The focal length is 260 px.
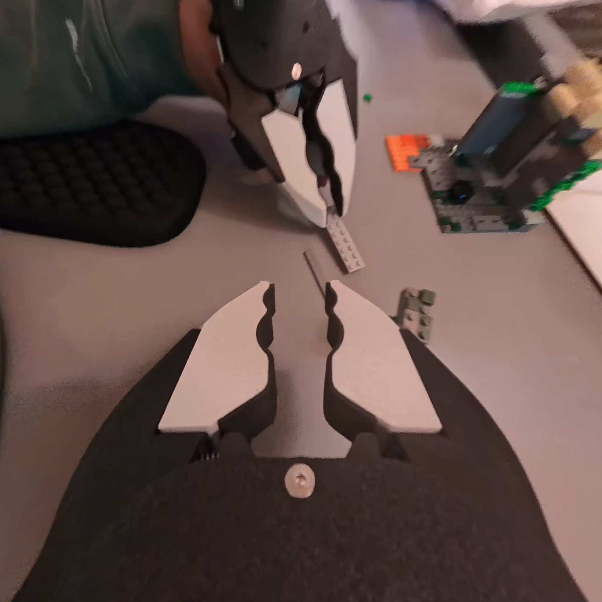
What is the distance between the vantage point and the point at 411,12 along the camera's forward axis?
0.398 meters

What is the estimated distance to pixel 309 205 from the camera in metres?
0.204

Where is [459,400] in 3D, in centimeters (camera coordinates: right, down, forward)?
(4.3, 2.7, 6.9)

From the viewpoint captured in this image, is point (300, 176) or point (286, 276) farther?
point (286, 276)

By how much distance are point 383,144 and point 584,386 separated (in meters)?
0.297

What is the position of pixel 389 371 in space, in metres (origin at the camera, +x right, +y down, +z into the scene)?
(0.027, 0.021, 0.077)

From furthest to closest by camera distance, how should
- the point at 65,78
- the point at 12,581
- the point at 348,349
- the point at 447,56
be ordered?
the point at 447,56 → the point at 65,78 → the point at 12,581 → the point at 348,349

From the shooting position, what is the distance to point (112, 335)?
0.189 metres

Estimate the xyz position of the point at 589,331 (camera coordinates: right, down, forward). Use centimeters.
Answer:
(26.3, 2.7, 23.4)

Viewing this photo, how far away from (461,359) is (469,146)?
22.9 cm

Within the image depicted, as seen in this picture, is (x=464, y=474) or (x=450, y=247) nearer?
(x=464, y=474)

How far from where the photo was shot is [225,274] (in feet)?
0.707

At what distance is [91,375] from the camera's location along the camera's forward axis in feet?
0.585

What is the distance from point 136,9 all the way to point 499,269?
13.71 inches

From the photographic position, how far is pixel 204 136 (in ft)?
0.873

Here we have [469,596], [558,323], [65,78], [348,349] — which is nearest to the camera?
[469,596]

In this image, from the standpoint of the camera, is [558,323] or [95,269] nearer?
[95,269]

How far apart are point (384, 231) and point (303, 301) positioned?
0.109 meters

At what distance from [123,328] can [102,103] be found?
18.3cm

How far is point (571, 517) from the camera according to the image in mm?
180

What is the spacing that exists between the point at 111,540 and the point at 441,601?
0.170 ft

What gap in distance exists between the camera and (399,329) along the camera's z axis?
0.308ft

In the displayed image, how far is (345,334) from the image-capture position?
0.091 metres
